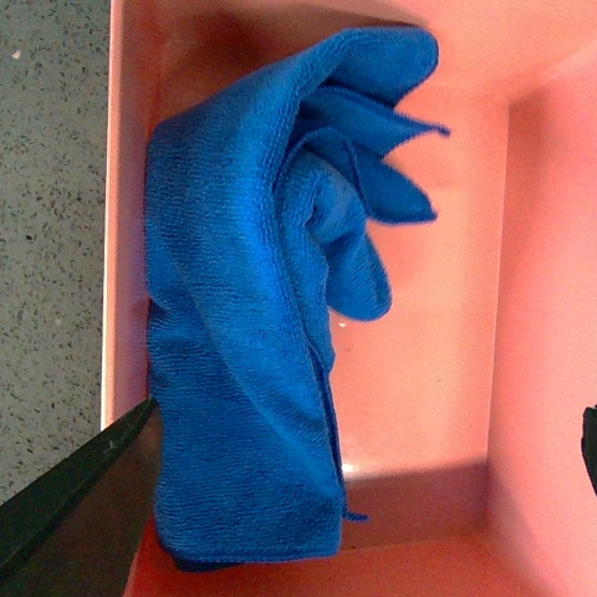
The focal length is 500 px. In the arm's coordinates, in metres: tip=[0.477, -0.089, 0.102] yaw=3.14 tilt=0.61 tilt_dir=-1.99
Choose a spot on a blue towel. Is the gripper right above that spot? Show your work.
Blue towel: pixel (238, 312)
Where the gripper would land: (259, 360)
Error right in the image ~ -0.010 m
Error up in the image ~ 0.022 m
Image right, in the arm's axes = (cos(yaw), sin(yaw)) = (cos(3.14), sin(3.14)) = (-1.000, 0.002)
Image up, in the arm's axes = (-sin(yaw), cos(yaw)) = (-0.002, -1.000)
Move = error right * image right + error up * image up = -0.010 * (-1.000, 0.002) + 0.022 * (-0.002, -1.000) = (0.010, -0.022) m
Target = tip + move = (0.477, -0.089) + (0.010, -0.022) = (0.487, -0.111) m
Length of the move = sqrt(0.010**2 + (-0.022)**2) = 0.024 m
Lined up (within 0.02 m)? 0.024 >= 0.02, so no
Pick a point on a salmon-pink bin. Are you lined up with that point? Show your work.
Salmon-pink bin: pixel (560, 249)
Where the gripper would land: (259, 360)
Error right in the image ~ 0.177 m
Error up in the image ~ 0.062 m
Image right, in the arm's axes = (cos(yaw), sin(yaw)) = (cos(3.14), sin(3.14)) = (-1.000, 0.002)
Image up, in the arm's axes = (-sin(yaw), cos(yaw)) = (-0.002, -1.000)
Move = error right * image right + error up * image up = 0.177 * (-1.000, 0.002) + 0.062 * (-0.002, -1.000) = (-0.177, -0.062) m
Target = tip + move = (0.477, -0.089) + (-0.177, -0.062) = (0.300, -0.151) m
Length of the move = sqrt((-0.177)**2 + (-0.062)**2) = 0.188 m
Lined up (within 0.02 m)? 0.188 >= 0.02, so no
